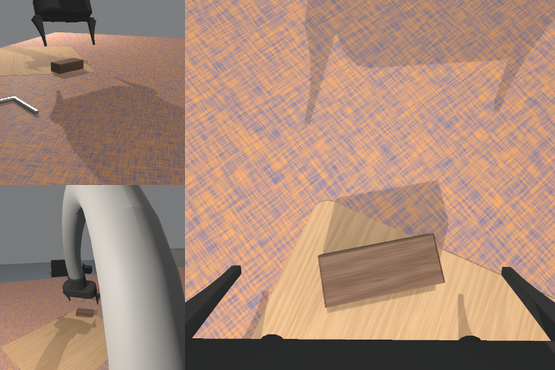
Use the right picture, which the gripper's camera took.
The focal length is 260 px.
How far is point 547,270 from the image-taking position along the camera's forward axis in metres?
0.154

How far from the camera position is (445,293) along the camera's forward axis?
14.9cm

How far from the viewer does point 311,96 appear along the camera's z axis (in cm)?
17.0

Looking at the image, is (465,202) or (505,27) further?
(505,27)

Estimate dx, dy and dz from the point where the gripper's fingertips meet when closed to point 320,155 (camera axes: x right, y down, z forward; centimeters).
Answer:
(-3.1, -5.2, 5.8)

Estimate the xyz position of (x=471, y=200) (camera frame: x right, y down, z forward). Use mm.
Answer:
(62, 9, 161)

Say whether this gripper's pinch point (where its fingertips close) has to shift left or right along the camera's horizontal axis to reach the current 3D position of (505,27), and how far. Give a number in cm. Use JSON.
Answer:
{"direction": "right", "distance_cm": 9.6}

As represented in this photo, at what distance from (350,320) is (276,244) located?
59 mm

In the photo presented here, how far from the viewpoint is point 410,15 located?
0.610ft

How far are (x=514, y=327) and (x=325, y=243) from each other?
0.115m

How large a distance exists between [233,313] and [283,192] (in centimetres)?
7.0

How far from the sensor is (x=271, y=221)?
6.00 inches

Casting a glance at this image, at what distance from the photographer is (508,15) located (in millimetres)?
190

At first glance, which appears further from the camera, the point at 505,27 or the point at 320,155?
the point at 505,27

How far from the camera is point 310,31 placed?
179mm

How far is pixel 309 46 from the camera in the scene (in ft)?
0.580

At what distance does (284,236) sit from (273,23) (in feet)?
0.469

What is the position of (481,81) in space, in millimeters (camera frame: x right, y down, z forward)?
(75, -70, 178)

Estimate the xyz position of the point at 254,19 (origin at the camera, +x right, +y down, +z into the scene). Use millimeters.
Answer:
(-78, -112, 179)

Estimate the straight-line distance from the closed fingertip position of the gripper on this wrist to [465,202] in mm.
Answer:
84

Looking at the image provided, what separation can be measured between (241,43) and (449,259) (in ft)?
0.627

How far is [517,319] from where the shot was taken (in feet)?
0.484

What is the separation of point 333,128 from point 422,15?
0.344 feet
